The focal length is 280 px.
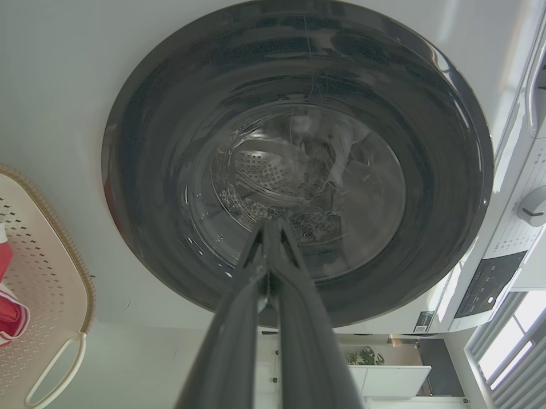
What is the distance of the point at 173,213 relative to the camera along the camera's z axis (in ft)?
1.283

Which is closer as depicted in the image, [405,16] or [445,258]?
[405,16]

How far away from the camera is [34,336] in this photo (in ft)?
1.280

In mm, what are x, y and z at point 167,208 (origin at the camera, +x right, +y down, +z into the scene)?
(-146, 6, 384)

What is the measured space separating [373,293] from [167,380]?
0.931 meters

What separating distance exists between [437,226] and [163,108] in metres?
0.358

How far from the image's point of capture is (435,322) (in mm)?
509

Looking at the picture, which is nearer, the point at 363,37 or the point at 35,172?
the point at 363,37

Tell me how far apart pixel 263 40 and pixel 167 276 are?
365 mm

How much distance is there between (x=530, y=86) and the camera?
0.928ft

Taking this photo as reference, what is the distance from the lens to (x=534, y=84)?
0.925 feet

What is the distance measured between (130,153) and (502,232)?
20.26 inches

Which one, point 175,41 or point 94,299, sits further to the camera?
point 94,299

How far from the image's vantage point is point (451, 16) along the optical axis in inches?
10.02

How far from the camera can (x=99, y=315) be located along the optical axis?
57.5 cm

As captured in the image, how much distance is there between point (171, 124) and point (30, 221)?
25.1cm

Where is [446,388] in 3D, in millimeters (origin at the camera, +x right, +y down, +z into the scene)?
(1905, 2016, 2887)

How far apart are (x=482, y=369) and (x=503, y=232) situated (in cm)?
327.6

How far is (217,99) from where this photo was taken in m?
0.314

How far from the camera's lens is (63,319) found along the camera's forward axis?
41.2cm

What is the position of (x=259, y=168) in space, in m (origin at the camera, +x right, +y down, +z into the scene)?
(-0.019, -0.051, 0.401)

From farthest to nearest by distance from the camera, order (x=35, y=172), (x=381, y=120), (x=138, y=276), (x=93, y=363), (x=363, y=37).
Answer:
(x=93, y=363) > (x=138, y=276) > (x=35, y=172) > (x=381, y=120) > (x=363, y=37)

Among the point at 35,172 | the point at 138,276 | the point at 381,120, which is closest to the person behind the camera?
the point at 381,120
